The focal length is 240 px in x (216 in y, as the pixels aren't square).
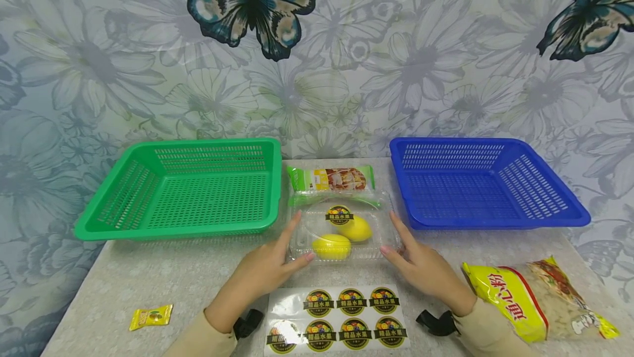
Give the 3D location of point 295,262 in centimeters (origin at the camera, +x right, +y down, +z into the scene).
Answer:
(-4.6, 15.5, 38.7)

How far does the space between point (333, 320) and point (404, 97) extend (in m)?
0.507

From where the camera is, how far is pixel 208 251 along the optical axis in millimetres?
489

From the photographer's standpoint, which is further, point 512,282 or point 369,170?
point 369,170

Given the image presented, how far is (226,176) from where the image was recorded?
611mm

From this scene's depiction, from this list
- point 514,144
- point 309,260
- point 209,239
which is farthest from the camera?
point 514,144

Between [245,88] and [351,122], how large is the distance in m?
0.250

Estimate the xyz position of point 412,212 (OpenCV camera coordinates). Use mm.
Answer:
(205, 92, 552)

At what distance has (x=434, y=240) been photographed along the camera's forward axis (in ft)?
1.699

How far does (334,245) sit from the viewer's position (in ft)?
1.530

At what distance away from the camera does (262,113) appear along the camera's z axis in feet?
1.854

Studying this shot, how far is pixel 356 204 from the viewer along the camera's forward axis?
574 millimetres

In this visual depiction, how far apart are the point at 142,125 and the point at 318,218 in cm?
47.4

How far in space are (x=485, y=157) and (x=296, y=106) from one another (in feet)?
1.670

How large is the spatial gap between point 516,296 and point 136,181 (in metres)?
0.790

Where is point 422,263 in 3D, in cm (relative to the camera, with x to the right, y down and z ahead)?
(15.6, 15.4, 38.0)

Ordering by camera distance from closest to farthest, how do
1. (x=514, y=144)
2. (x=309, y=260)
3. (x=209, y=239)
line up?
(x=309, y=260) < (x=209, y=239) < (x=514, y=144)

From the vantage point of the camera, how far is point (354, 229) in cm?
47.5

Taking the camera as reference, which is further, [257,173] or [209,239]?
[257,173]

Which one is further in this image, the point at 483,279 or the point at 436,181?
the point at 436,181

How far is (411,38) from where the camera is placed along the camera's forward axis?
1.375 ft

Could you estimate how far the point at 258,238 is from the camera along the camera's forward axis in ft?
1.668

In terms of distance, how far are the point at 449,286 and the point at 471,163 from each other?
16.09 inches
